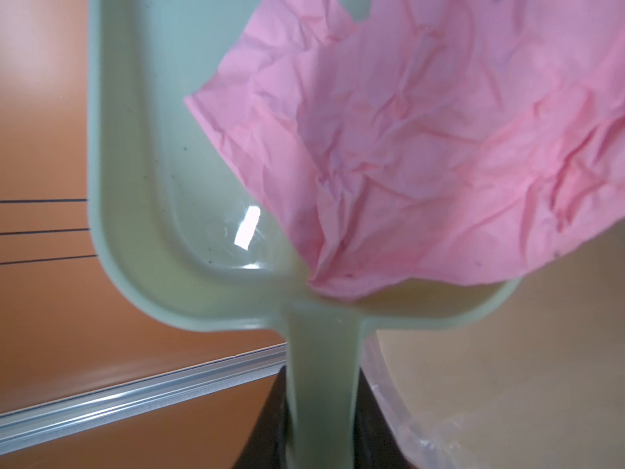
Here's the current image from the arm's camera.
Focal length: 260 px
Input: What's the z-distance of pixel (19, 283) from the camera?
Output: about 31.3 centimetres
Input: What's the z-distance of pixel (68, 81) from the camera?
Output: about 21.6 centimetres
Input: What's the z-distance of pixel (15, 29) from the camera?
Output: about 19.1 centimetres
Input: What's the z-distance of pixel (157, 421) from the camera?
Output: about 52.0 centimetres
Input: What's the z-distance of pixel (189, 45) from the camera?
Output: about 8.3 centimetres
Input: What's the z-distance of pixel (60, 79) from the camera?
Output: about 21.5 centimetres
